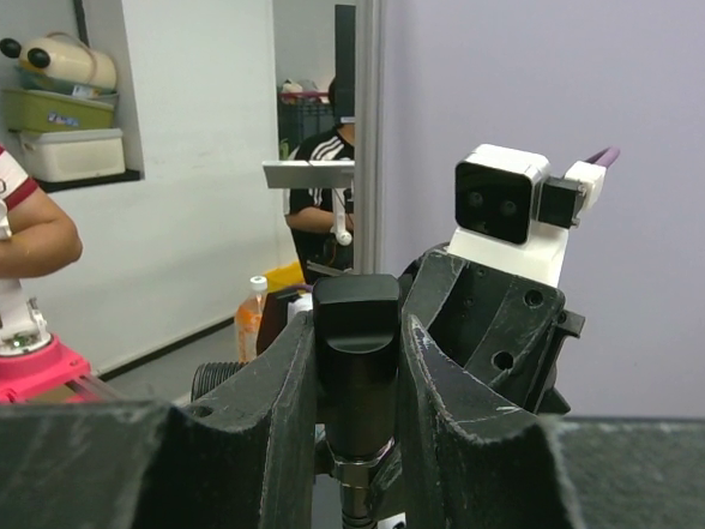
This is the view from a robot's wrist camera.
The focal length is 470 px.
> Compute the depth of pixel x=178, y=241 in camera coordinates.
2.49 m
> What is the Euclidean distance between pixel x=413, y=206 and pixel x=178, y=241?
2.05 m
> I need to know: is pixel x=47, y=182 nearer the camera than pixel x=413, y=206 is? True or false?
false
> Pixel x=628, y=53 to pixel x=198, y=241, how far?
2.38 m
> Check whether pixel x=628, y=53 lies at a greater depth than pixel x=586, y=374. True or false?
false
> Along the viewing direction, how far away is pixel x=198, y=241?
2.58 m
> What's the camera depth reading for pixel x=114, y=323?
2.32 m
